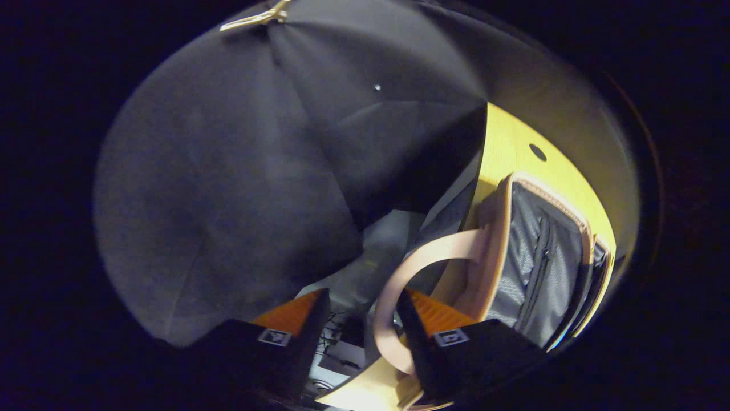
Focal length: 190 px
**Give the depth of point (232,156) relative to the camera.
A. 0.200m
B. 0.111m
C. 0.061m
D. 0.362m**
A

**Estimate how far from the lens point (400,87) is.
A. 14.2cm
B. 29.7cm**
B

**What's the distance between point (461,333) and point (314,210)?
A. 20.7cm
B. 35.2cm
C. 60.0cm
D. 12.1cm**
B

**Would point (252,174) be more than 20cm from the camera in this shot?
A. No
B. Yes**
B

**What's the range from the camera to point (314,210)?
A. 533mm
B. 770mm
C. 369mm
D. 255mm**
C

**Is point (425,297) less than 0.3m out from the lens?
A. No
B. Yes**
B

